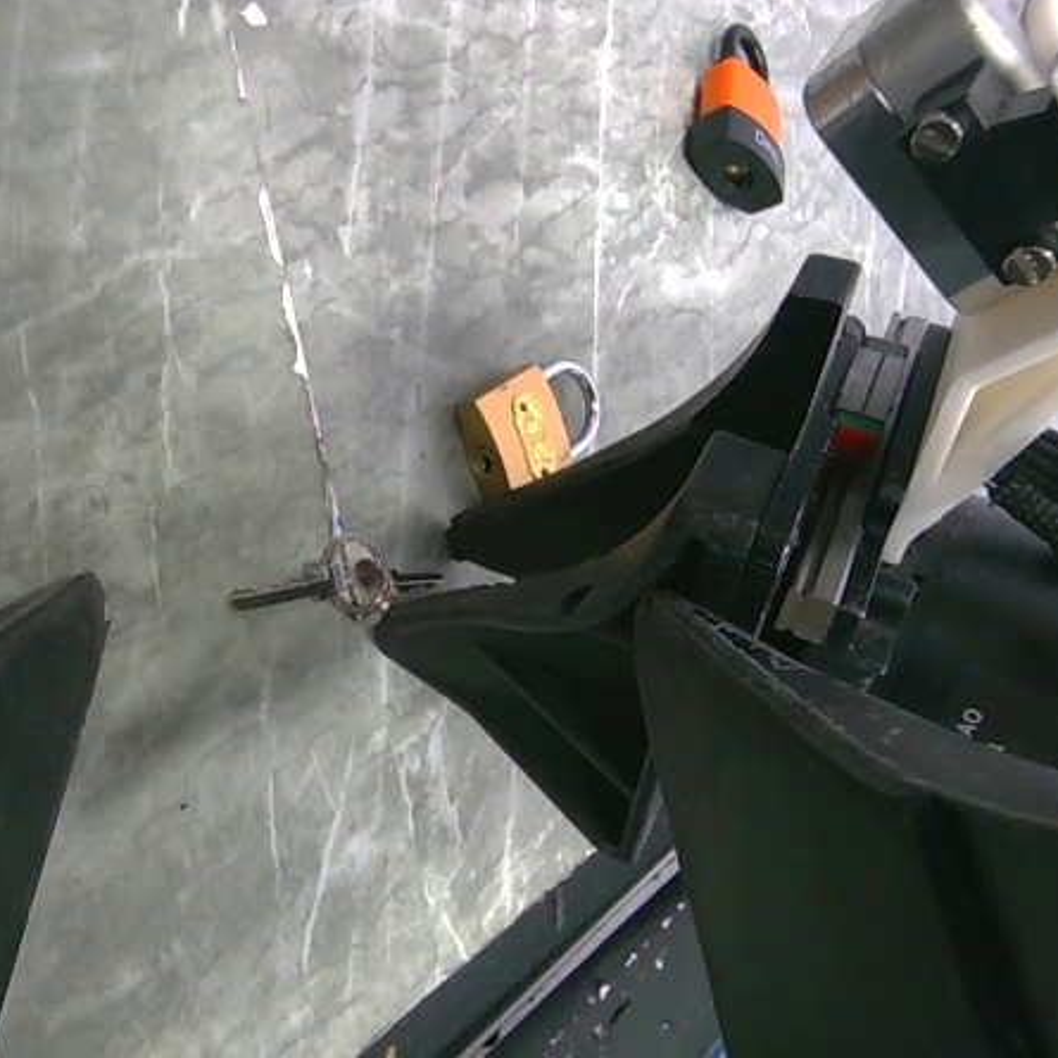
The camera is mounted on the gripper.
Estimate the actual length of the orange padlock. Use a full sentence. The object referred to as the orange padlock is roughly 7.4 cm long.
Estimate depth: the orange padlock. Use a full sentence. The depth of the orange padlock is 34.1 cm.
